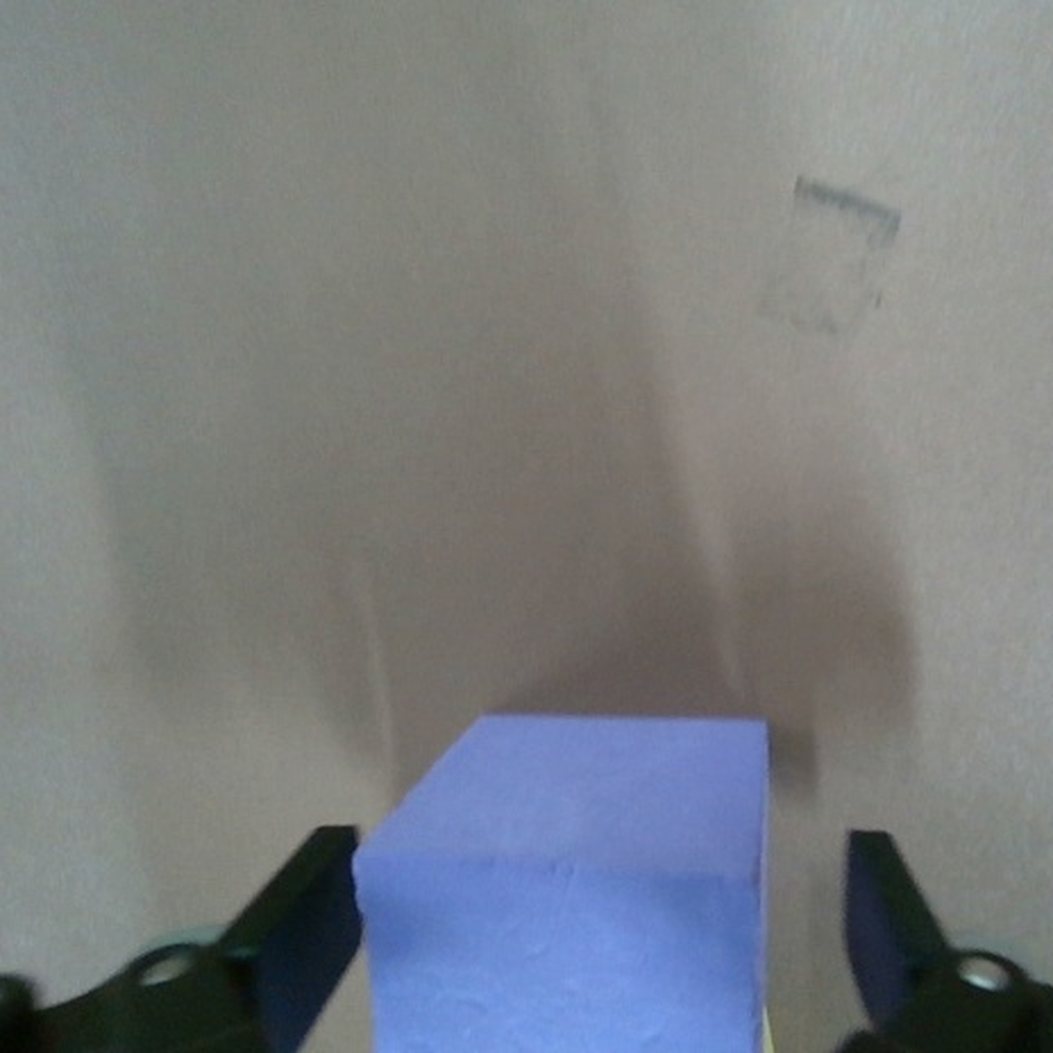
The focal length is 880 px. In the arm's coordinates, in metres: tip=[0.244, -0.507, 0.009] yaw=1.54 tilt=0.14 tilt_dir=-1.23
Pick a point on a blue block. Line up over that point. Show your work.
Blue block: pixel (563, 890)
Going straight down, the gripper lands at: (603, 887)
Gap right in the picture ≈ 0.002 m
Gap up in the picture ≈ 0.021 m
Picture right, in the arm's axes = (cos(yaw), sin(yaw)) = (cos(1.54), sin(1.54)) = (0.031, 1.000)
Picture up, in the arm's axes = (-sin(yaw), cos(yaw)) = (-1.000, 0.031)
Move = gap right · picture right + gap up · picture up = 0.002 · (0.031, 1.000) + 0.021 · (-1.000, 0.031) = (-0.021, 0.003) m
New position = tip + move = (0.244, -0.507) + (-0.021, 0.003) = (0.223, -0.504) m
Distance to move = √((-0.021)² + 0.003²) = 0.021 m
Lined up before moving (within 0.02 m)? 0.021 ≥ 0.02, so no
